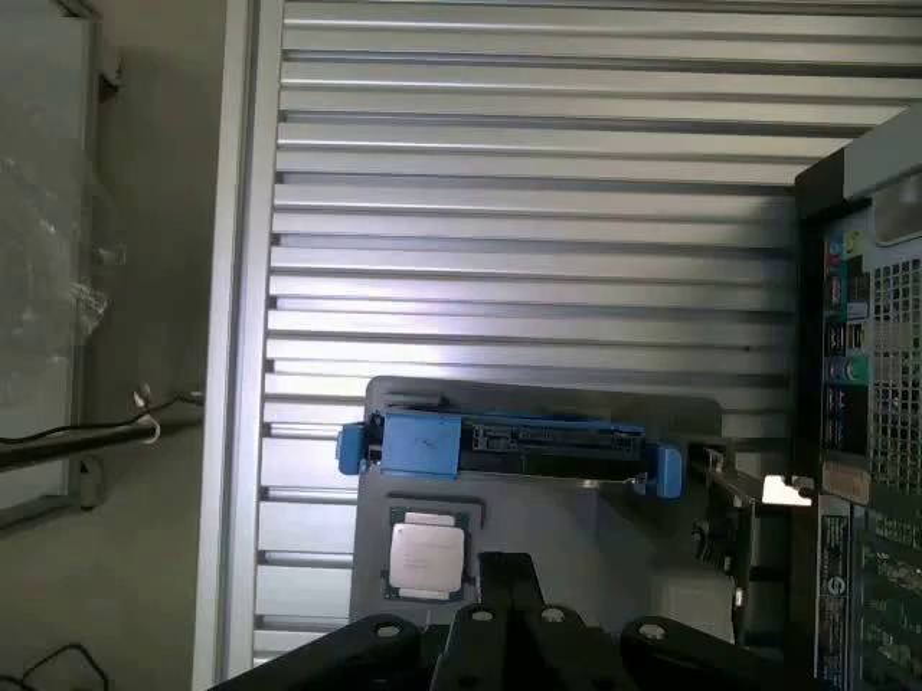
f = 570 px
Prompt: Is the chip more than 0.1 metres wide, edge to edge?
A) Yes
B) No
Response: B

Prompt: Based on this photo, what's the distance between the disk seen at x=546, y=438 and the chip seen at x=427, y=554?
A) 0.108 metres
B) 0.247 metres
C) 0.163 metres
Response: C

